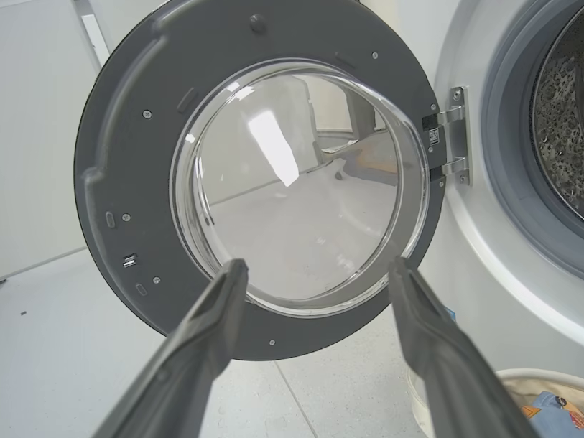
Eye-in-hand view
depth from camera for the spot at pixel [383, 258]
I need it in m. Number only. 0.486
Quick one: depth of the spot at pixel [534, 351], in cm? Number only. 49.6
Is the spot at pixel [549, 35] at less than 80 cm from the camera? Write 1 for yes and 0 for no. 1
